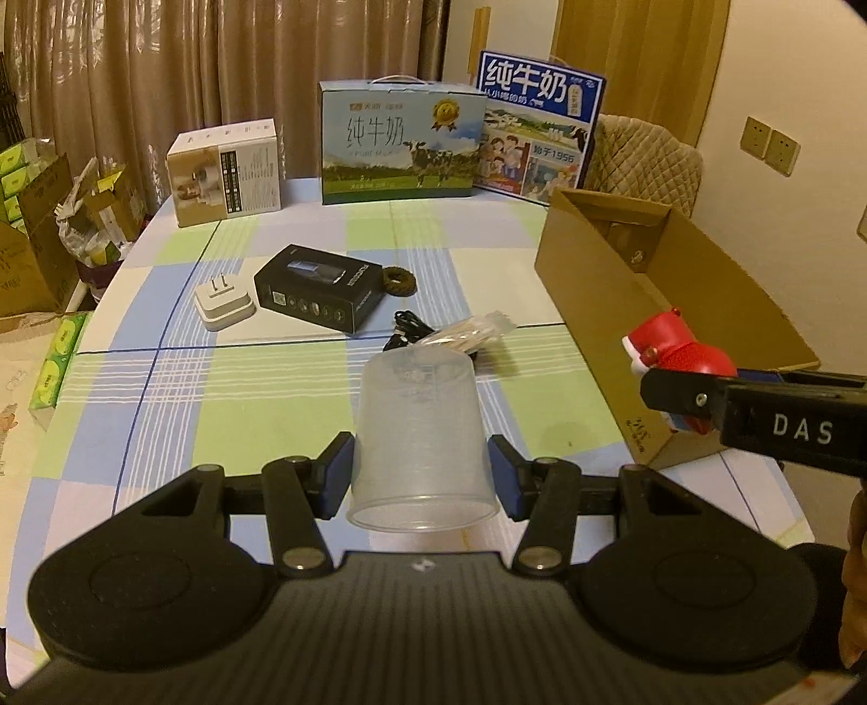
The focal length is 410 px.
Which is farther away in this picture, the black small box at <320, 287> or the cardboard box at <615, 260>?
The black small box, it's more distant.
